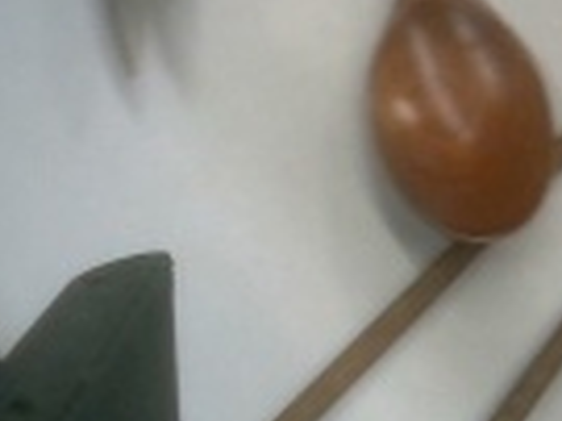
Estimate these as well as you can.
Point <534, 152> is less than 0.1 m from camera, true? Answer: no
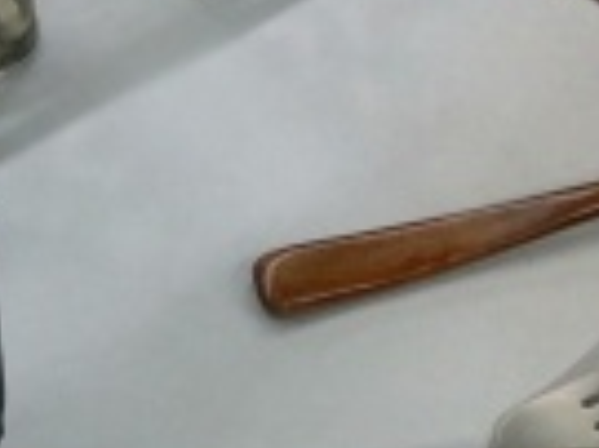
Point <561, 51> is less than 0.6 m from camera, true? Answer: yes
